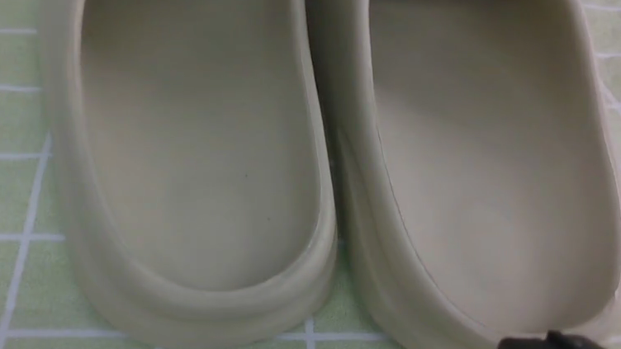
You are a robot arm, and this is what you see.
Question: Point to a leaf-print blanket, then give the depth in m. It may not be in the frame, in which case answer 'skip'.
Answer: skip

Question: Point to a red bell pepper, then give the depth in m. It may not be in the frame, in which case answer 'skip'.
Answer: skip

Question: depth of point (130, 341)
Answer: Roughly 0.223 m.

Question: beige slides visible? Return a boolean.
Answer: True

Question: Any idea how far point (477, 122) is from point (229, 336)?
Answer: Roughly 0.135 m.

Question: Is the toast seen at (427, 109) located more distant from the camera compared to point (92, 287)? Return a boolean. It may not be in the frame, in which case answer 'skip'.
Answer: skip

